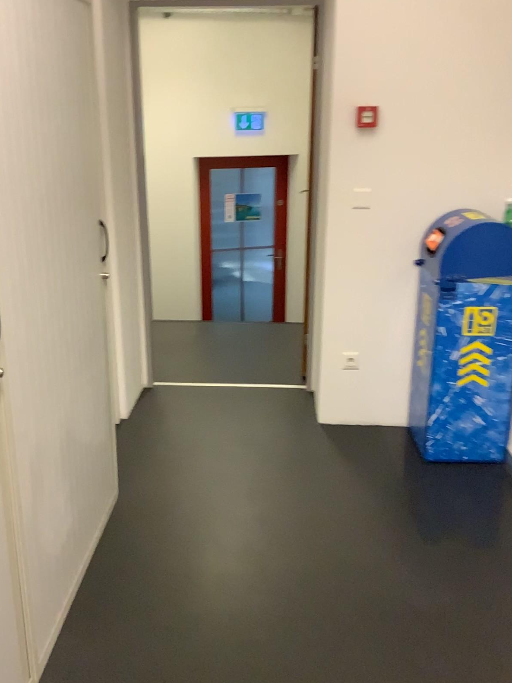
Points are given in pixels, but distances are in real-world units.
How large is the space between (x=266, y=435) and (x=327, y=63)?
1791 millimetres

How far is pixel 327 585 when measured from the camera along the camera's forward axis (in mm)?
2349

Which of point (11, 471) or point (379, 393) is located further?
point (379, 393)

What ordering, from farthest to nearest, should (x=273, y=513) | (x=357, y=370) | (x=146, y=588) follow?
(x=357, y=370), (x=273, y=513), (x=146, y=588)

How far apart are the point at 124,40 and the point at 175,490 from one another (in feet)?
6.82

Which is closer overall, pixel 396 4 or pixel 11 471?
pixel 11 471

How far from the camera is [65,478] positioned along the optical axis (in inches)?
84.9

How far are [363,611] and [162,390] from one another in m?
2.01

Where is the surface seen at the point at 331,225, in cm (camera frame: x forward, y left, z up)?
(325, -35, 54)

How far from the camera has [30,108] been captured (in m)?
1.74

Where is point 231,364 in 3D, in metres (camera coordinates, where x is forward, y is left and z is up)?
(4.30, 0.16, -0.14)

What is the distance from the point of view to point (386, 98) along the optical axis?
305 centimetres

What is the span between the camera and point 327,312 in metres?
3.37

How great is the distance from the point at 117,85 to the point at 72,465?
181 centimetres

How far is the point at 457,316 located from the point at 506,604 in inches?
46.3

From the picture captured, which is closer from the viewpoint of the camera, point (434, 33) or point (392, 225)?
point (434, 33)

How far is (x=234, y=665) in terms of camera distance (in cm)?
200

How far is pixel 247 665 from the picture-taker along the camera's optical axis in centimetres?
200

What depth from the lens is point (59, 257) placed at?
2.02m

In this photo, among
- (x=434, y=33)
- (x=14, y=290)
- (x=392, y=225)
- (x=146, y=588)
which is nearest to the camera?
(x=14, y=290)

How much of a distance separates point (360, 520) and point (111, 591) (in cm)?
100

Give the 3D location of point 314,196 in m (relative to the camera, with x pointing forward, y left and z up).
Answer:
(3.67, -0.31, 0.77)

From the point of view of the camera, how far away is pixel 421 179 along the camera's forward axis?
3.15m
